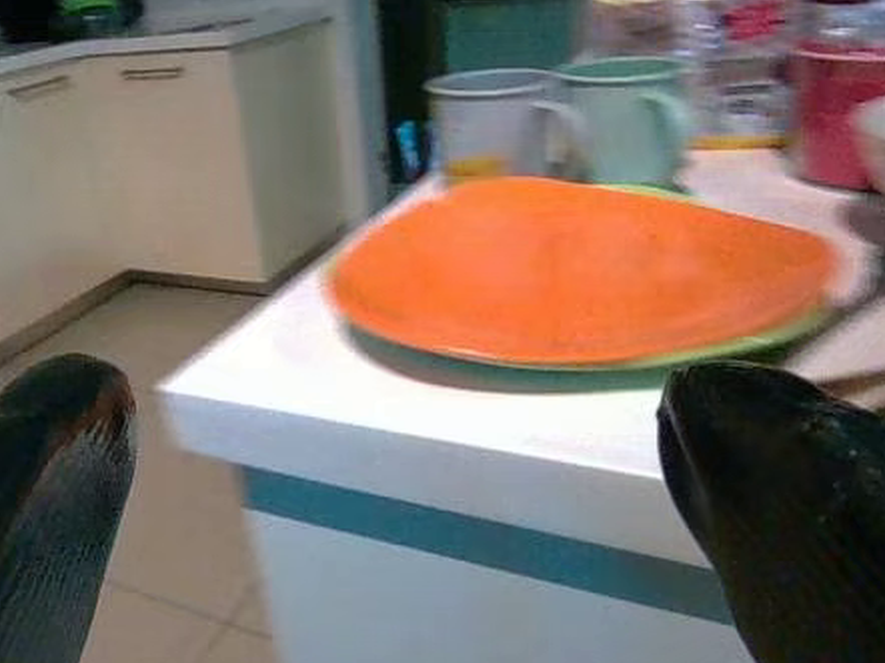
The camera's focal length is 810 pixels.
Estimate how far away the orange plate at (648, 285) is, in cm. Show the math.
Physical size ≈ 22.2 cm
Edge pixels: (351, 249), (818, 307)
Size in pixels = √((818 − 351)² + (307 − 249)²) = 471 px
Depth = focal length × physical size / size in pixels = 810 × 22.2 / 471 = 38.2 cm
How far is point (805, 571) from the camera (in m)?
0.072
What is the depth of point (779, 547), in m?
0.076
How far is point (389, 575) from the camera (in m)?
0.381
